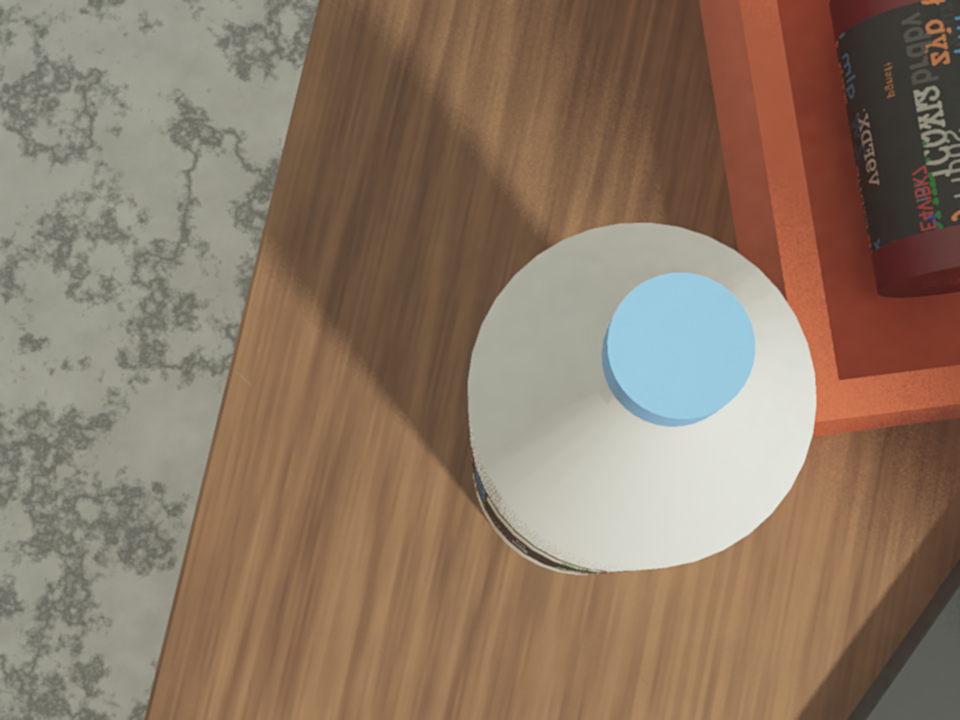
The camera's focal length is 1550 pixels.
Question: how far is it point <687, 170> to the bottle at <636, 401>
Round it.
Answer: ~0.34 meters

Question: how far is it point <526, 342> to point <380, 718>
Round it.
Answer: ~0.28 meters

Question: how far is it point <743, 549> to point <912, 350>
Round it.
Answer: ~0.11 meters

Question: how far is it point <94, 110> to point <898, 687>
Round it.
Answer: ~0.89 meters

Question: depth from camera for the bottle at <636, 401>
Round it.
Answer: ~0.31 meters

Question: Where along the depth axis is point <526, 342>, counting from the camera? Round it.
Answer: ~0.37 meters

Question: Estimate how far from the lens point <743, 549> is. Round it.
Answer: ~0.62 meters

